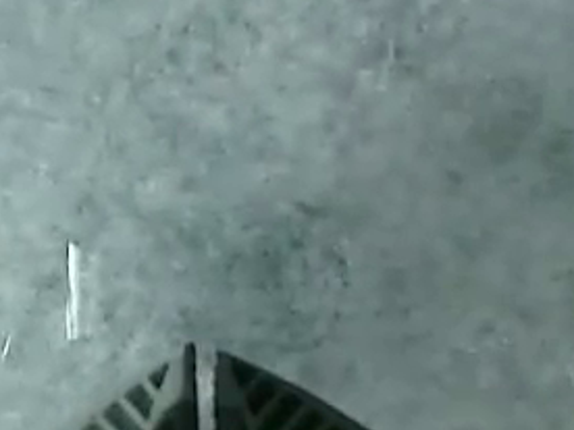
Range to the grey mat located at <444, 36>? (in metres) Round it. 0.14 metres from the camera.
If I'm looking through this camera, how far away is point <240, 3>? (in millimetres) About 136 millimetres.
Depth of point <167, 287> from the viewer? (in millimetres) Maybe 144 millimetres.
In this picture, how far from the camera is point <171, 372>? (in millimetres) I'd estimate 121 millimetres.
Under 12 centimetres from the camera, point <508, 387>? No
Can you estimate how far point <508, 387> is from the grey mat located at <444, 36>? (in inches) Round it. Looks like 2 inches.
